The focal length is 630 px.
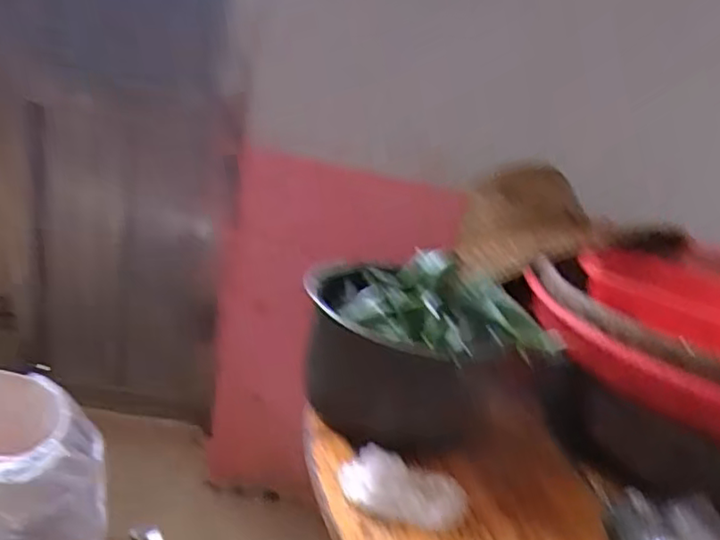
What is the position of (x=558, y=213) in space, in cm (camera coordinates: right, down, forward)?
(27.4, -7.4, 89.3)

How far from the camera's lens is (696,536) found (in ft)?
1.784

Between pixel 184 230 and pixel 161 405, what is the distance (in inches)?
22.41

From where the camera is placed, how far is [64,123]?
62.00 inches

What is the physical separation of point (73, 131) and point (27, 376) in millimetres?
755

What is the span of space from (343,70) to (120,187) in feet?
2.351

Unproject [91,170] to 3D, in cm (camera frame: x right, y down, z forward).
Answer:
(-71.1, -25.7, 168.0)

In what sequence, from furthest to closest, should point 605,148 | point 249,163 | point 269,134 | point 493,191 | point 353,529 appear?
point 269,134 → point 249,163 → point 605,148 → point 493,191 → point 353,529

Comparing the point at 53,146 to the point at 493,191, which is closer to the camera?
the point at 493,191

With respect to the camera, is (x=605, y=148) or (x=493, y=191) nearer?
(x=493, y=191)

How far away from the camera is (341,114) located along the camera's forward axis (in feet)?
5.343

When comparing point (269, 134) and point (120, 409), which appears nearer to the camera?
point (120, 409)

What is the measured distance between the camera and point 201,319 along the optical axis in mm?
1898

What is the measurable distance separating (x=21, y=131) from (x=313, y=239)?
32.10 inches

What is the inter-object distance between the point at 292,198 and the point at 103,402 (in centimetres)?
78.3

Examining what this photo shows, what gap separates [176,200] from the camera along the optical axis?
199.4 centimetres

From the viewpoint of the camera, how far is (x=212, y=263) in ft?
6.458

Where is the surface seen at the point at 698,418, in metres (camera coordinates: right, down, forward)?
(0.307, 0.136, 0.567)

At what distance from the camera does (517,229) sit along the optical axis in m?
0.880

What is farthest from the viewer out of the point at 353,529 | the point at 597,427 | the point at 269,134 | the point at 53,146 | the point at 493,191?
the point at 269,134

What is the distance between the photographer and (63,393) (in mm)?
1071

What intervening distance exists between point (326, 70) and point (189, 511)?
1.105 meters

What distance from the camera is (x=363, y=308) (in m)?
0.736
